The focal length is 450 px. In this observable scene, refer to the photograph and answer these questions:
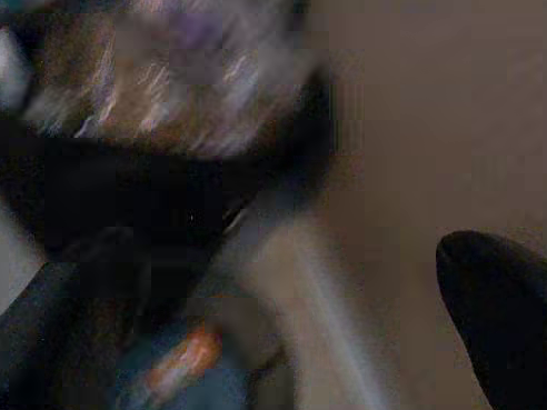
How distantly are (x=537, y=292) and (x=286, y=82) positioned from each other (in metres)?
0.370

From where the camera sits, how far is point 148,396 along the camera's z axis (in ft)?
1.699

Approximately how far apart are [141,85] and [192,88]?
0.148ft

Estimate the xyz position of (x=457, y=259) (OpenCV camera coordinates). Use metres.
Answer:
(0.039, 0.011, 0.096)

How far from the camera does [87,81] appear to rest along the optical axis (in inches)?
15.61

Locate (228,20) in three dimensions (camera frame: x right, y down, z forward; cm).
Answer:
(-4.0, -16.5, 40.0)

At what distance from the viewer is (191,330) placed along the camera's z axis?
1.796 feet

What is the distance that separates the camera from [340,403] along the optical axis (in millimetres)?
646

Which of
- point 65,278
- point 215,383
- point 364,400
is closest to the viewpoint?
point 65,278

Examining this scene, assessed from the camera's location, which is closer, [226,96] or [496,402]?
[496,402]

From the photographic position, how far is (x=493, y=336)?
0.278ft

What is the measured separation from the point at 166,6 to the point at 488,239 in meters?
0.396

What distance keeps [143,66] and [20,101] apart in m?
0.118

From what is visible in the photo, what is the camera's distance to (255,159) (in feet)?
1.341

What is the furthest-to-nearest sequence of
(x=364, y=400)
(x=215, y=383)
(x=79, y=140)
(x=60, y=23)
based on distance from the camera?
(x=364, y=400)
(x=215, y=383)
(x=60, y=23)
(x=79, y=140)

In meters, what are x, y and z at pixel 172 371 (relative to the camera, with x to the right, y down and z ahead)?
(-0.120, 0.199, 0.532)

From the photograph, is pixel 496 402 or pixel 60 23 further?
pixel 60 23

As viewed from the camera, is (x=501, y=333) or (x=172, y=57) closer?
(x=501, y=333)

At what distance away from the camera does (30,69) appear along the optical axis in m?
0.435

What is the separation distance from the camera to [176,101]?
0.390 m

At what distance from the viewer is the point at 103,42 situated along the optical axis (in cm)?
41.3

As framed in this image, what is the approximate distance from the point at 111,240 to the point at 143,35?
37.4 centimetres

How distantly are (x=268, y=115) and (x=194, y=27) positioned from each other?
104 mm
